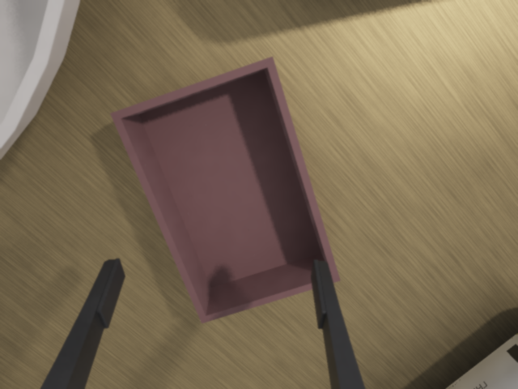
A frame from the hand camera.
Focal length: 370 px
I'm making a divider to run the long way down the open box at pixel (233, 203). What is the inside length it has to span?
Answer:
about 8.3 cm
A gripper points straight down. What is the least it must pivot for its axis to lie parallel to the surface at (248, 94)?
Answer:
about 90 deg
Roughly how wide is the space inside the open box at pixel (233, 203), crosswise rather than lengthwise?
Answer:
about 5.3 cm
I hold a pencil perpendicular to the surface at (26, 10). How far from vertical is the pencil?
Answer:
about 39 deg
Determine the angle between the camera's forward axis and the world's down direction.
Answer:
about 16 deg
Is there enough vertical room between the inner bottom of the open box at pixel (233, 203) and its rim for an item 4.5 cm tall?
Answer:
no
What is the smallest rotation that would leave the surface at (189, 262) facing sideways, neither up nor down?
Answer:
about 0 deg
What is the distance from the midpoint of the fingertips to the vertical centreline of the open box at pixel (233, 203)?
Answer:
about 1.4 cm
